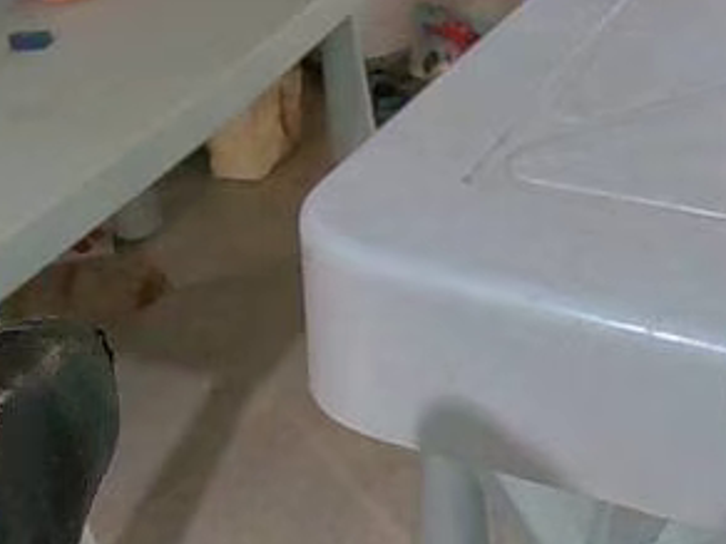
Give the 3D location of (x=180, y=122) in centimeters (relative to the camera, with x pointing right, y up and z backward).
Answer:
(-16.6, 13.4, -92.2)

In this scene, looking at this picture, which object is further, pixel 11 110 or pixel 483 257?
pixel 11 110

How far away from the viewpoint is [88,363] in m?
0.093

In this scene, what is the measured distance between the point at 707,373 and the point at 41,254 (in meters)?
0.719

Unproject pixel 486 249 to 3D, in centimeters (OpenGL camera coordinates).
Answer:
(2.2, 0.4, -17.8)

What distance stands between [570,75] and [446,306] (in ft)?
0.300

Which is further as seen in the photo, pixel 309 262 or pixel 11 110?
pixel 11 110

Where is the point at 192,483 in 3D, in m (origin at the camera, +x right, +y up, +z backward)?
(-0.191, -0.238, -1.121)

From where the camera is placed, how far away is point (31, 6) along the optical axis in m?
1.223

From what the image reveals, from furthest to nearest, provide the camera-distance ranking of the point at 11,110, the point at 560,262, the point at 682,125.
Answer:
the point at 11,110 → the point at 682,125 → the point at 560,262

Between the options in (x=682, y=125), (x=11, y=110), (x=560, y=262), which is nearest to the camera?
(x=560, y=262)

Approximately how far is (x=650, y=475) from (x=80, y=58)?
3.254 ft

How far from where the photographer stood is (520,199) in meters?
0.192

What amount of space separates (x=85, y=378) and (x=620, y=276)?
102 millimetres

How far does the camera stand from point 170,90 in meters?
0.960

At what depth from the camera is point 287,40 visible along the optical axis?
3.552 ft

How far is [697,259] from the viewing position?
0.561 feet

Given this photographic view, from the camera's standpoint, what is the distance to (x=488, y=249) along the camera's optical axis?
178 mm

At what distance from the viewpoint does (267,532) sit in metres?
1.055

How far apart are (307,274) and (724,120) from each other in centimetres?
9.6

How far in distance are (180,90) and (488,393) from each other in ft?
2.712

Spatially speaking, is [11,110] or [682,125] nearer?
[682,125]

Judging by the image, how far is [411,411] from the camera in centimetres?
18.8
